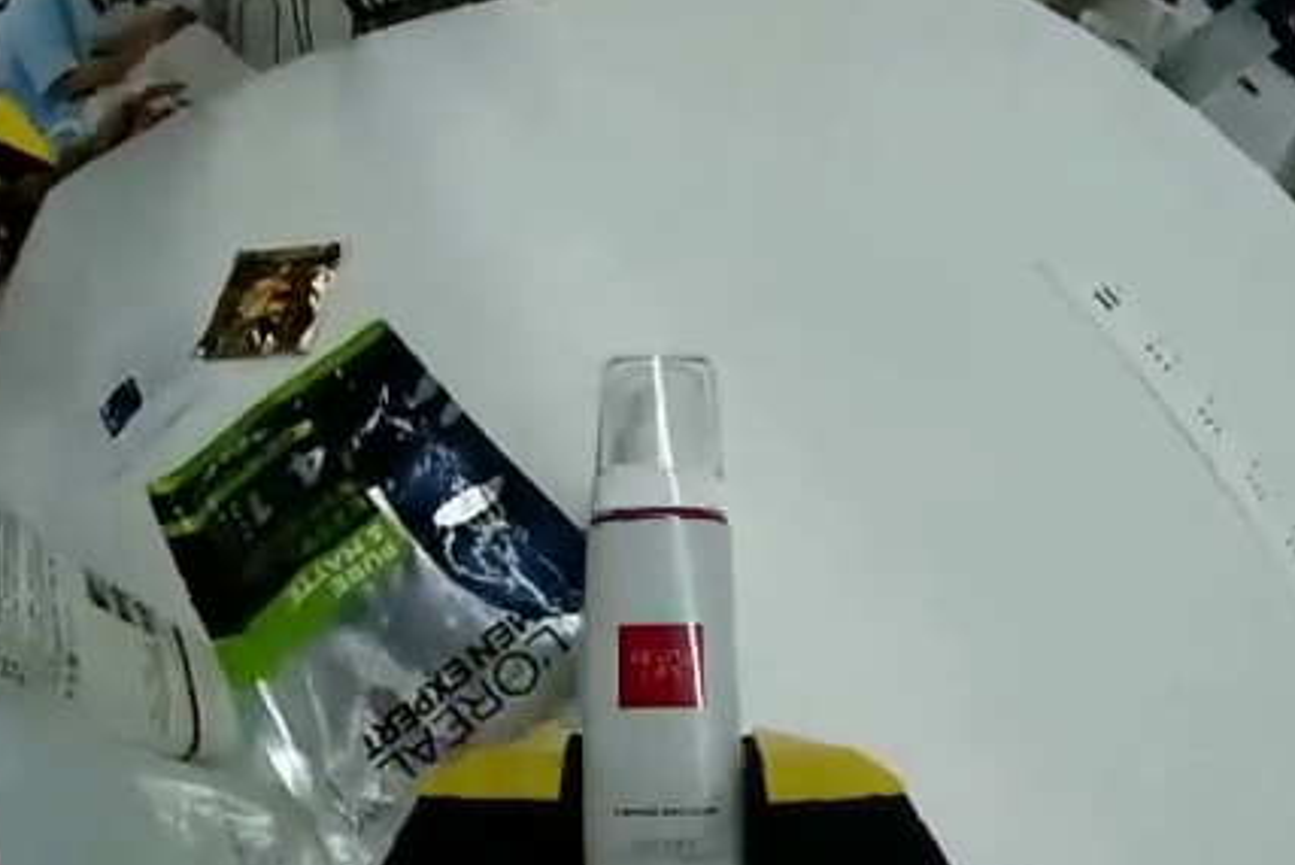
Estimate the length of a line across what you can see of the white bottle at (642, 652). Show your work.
Actual span ≈ 2.8 cm
Opposite edges: (585, 654), (736, 650)
Span in pixels = √((736 - 585)² + (654 - 650)²) = 151 px
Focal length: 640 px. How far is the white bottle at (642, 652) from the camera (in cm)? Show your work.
Distance from the camera = focal length · actual span / span in pixels = 640 · 2.8 / 151 = 11.9 cm
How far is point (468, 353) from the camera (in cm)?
22.5
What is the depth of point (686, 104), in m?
0.329
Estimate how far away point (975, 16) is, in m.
0.509
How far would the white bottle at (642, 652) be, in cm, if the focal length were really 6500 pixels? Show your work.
Distance from the camera = focal length · actual span / span in pixels = 6500 · 2.8 / 151 = 120.5 cm
